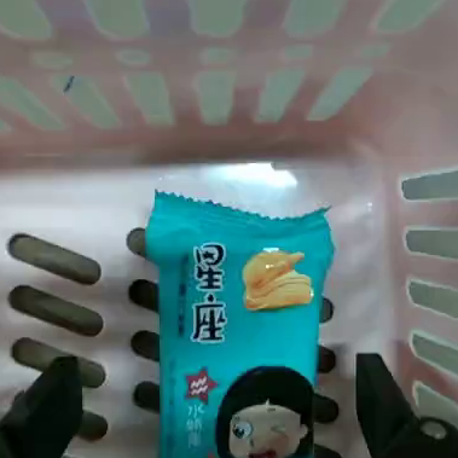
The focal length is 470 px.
How far sideways, vertically and forward or back is the slim teal snack packet from the tool tip (cm)?
Answer: 0.5 centimeters right, 1.3 centimeters up, 2.3 centimeters back
